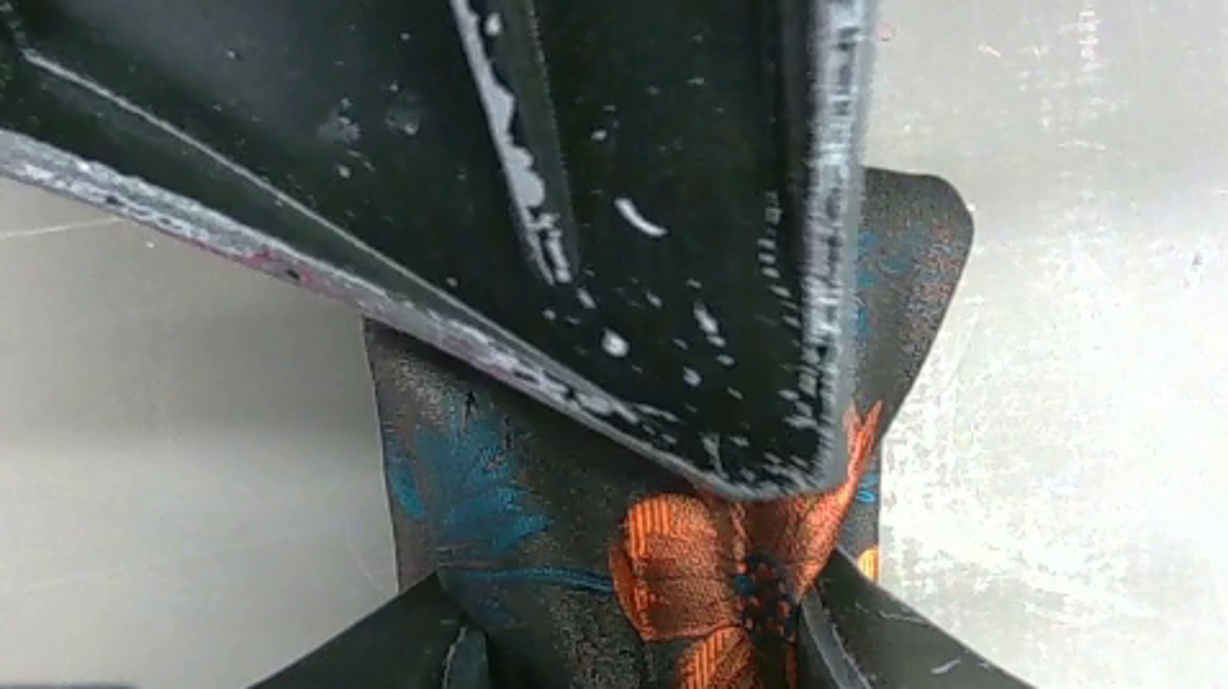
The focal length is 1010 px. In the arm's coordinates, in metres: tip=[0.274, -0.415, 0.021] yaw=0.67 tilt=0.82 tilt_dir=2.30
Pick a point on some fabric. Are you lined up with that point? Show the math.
Fabric: at (635, 597)
Spot straight below the gripper: (651, 521)
Error right in the picture ≈ 0.002 m
Error up in the picture ≈ 0.000 m
Picture right, in the arm's axes = (cos(yaw), sin(yaw)) = (cos(0.67), sin(0.67)) = (0.784, 0.621)
Picture up, in the arm's axes = (-sin(yaw), cos(yaw)) = (-0.621, 0.784)
Move = error right · picture right + error up · picture up = 0.002 · (0.784, 0.621) + 0.000 · (-0.621, 0.784) = (0.002, 0.001) m
Goal = tip + move = (0.274, -0.415) + (0.002, 0.001) = (0.276, -0.414) m
Distance to move = √(0.002² + 0.001²) = 0.002 m
Lined up (within 0.02 m)? 0.002 < 0.02, so yes
